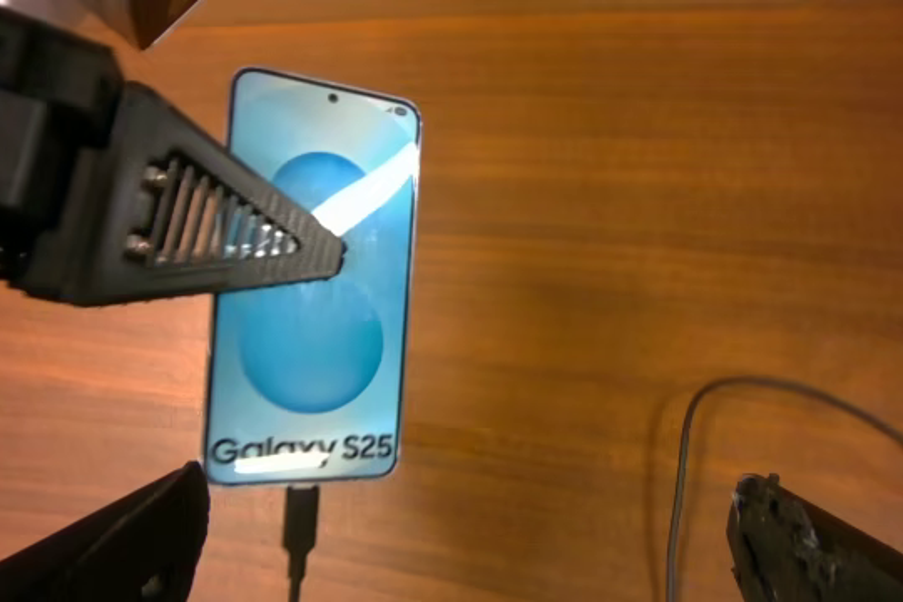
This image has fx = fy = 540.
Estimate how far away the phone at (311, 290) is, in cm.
19.4
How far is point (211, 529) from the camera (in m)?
0.354
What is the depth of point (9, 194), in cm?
12.8
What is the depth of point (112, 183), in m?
0.151
